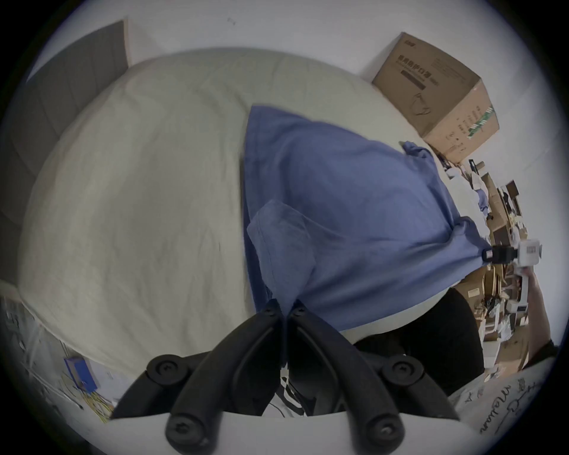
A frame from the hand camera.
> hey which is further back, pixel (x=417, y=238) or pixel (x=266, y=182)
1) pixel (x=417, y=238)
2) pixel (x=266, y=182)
1)
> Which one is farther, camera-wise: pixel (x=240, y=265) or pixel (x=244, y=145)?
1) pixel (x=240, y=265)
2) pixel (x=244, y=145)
2)
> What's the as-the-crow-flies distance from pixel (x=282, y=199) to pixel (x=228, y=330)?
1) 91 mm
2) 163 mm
2)
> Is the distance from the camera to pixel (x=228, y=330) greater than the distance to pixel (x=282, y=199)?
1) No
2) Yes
1)
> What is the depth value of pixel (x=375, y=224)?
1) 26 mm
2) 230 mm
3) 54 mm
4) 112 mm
2)
